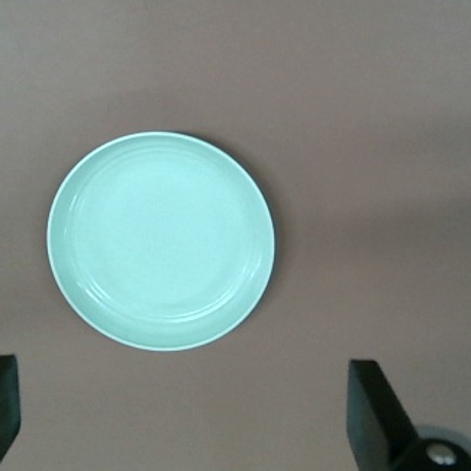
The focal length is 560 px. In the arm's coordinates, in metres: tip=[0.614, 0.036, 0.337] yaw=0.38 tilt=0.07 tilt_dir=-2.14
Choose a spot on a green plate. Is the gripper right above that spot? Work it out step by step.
Green plate: pixel (161, 241)
Spot straight below the gripper: (230, 177)
Gap right in the picture ≈ -0.063 m
Gap up in the picture ≈ -0.060 m
Picture right, in the arm's axes = (cos(yaw), sin(yaw)) = (cos(0.38), sin(0.38)) = (0.929, 0.371)
Picture up, in the arm's axes = (-sin(yaw), cos(yaw)) = (-0.371, 0.929)
Move = gap right × picture right + gap up × picture up = -0.063 × (0.929, 0.371) + (-0.060) × (-0.371, 0.929) = (-0.036, -0.079) m
Target = tip + move = (0.614, 0.036) + (-0.036, -0.079) = (0.578, -0.043) m
Distance to move = √((-0.036)² + (-0.079)²) = 0.087 m
Lined up (within 0.02 m)? 0.087 ≥ 0.02, so no
